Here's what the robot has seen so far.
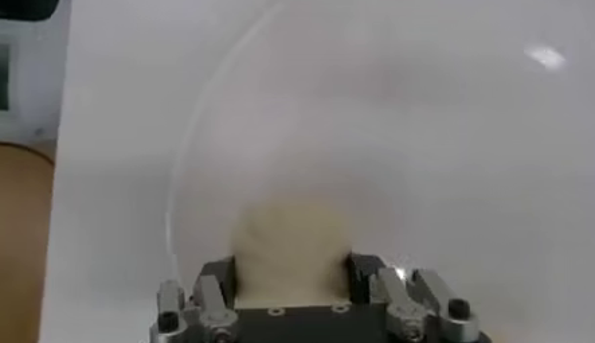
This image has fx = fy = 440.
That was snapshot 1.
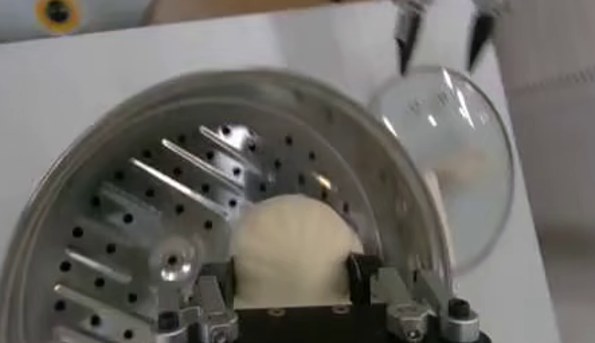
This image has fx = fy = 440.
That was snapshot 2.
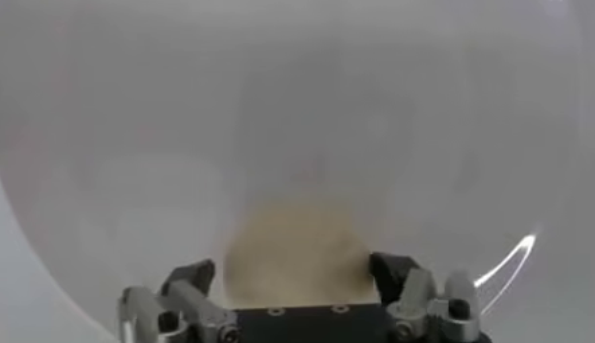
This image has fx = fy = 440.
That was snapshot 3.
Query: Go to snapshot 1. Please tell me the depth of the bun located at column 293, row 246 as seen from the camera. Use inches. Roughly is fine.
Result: 9
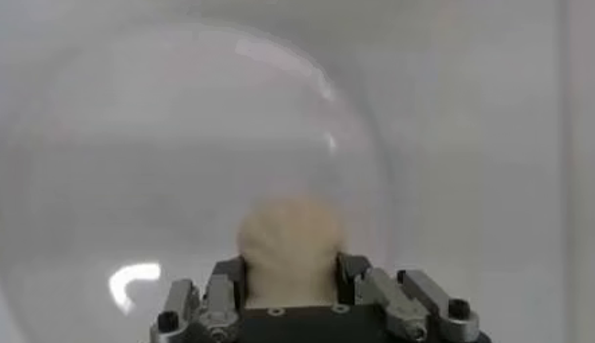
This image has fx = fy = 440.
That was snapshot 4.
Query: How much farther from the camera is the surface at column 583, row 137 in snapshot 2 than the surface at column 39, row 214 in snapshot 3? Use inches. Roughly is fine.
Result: 28
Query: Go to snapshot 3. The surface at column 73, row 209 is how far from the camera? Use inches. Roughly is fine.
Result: 9
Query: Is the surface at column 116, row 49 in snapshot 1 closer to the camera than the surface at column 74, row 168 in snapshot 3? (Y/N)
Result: N
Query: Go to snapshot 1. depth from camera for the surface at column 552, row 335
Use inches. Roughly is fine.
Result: 11
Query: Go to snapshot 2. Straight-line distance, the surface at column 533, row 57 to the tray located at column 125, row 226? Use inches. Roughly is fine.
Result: 48
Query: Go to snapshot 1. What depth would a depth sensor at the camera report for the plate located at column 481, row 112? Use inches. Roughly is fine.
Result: 11
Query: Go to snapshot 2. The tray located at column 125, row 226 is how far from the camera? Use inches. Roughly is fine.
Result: 12
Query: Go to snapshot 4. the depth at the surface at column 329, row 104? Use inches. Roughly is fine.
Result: 15
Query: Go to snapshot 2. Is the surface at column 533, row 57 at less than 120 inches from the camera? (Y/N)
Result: Y
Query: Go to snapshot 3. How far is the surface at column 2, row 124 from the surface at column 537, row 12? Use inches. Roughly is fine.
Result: 12
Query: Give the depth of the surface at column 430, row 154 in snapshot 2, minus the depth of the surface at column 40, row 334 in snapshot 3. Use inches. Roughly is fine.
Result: 15
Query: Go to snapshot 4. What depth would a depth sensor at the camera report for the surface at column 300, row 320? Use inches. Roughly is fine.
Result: 6
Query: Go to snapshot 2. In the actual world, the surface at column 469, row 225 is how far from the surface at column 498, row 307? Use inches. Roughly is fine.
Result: 5
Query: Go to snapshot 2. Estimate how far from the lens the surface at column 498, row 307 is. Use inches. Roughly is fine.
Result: 26
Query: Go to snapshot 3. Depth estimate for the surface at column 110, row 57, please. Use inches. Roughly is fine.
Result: 9
